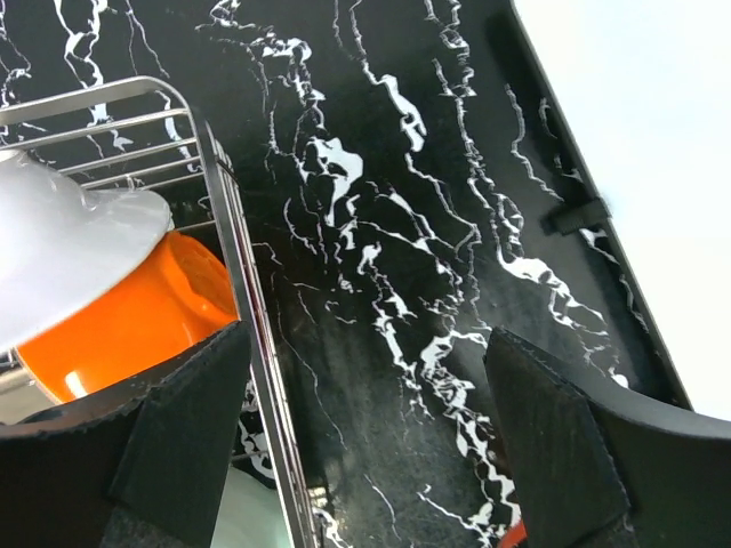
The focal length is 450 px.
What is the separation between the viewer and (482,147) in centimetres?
28.6

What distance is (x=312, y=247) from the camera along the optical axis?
0.298m

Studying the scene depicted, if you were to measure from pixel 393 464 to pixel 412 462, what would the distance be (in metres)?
0.013

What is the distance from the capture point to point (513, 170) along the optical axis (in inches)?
11.28

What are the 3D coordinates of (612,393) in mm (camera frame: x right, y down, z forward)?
(49, 23, 90)

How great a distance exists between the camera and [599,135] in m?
0.246

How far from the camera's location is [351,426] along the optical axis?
0.308 meters

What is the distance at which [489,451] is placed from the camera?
1.000 ft

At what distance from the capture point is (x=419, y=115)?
287 millimetres

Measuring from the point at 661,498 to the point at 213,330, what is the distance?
164 millimetres

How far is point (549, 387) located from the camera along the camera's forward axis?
0.322 feet

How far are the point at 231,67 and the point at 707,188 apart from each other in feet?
0.930

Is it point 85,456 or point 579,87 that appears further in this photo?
point 579,87

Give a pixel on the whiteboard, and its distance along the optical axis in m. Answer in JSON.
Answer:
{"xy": [640, 137], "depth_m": 0.231}

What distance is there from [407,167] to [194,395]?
0.223 metres

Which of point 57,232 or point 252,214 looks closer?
point 57,232

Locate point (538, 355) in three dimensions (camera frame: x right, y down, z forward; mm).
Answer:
(43, 20, 114)

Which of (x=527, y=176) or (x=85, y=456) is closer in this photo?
(x=85, y=456)
